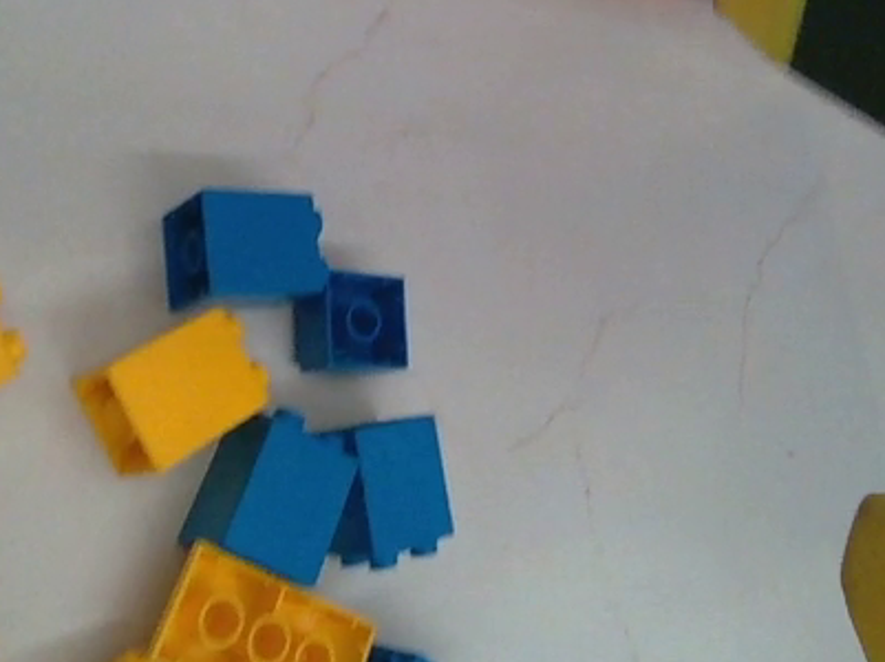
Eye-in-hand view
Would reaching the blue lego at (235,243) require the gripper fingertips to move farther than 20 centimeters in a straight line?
nope
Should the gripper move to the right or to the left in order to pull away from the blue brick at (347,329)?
right
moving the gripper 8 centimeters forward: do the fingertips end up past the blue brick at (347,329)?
nope
